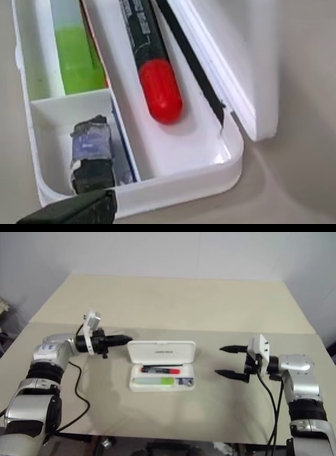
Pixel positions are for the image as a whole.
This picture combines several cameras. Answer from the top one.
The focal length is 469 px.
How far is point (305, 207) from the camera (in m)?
0.200
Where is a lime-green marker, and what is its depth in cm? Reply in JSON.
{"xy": [69, 43], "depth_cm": 23.5}
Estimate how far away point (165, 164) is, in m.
0.213
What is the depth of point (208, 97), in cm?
23.5
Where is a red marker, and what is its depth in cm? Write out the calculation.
Position in the image: (146, 45)
Opposite edges: (132, 54), (163, 45)
Span in pixels = √((163 - 132)² + (54 - 45)²) = 32 px
Real span ≈ 1.7 cm
Depth = focal length · real span / span in pixels = 469 · 1.7 / 32 = 24.9 cm
